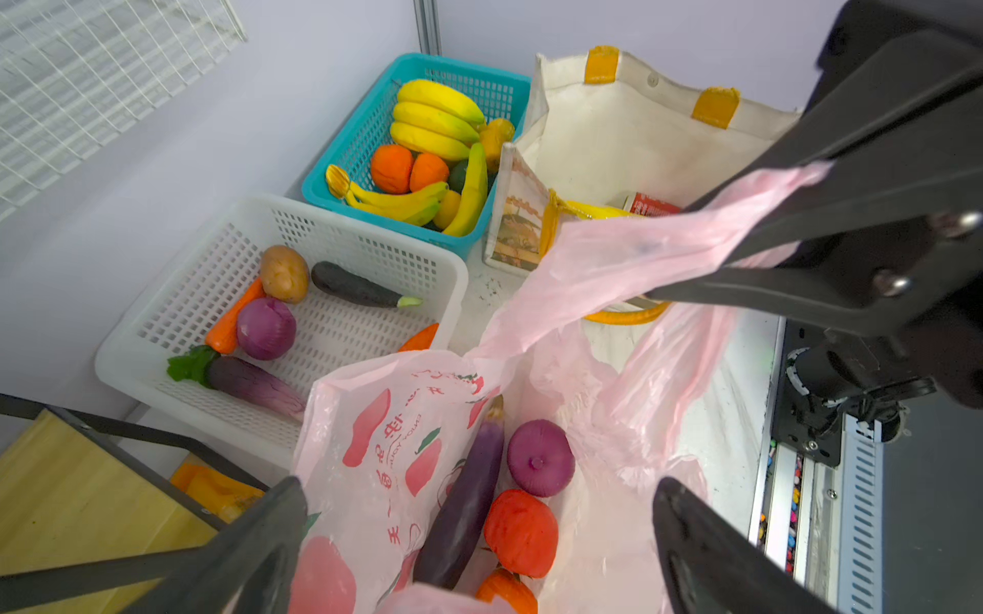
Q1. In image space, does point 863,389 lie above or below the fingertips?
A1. above

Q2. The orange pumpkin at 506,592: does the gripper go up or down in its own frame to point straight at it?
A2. down

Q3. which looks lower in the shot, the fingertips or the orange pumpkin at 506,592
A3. the orange pumpkin at 506,592

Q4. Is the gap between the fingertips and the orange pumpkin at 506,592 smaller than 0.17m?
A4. no

